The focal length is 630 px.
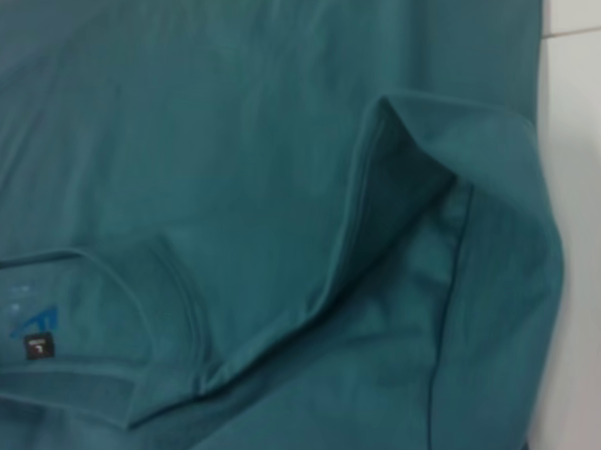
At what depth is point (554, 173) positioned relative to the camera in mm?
274

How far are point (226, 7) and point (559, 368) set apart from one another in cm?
32.2

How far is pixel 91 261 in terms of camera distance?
0.35 metres

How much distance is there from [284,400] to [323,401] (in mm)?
17

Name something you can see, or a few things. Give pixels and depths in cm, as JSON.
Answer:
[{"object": "small dark label", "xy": [38, 345], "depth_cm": 33.7}]

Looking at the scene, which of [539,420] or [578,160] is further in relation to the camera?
[578,160]

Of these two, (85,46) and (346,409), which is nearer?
(346,409)

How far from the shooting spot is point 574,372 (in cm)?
22.9

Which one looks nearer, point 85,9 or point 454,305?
point 454,305

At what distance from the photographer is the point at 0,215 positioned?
409mm

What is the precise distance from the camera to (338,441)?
243mm

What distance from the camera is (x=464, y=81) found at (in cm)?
31.8

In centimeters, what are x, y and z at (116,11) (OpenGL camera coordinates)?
(-14.0, 16.3, -48.9)

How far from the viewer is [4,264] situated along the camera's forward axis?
380mm

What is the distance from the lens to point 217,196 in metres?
0.34

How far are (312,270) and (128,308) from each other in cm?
10.3

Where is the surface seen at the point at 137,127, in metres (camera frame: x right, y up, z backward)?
(-0.104, 0.062, -0.404)

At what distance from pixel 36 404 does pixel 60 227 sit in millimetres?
111
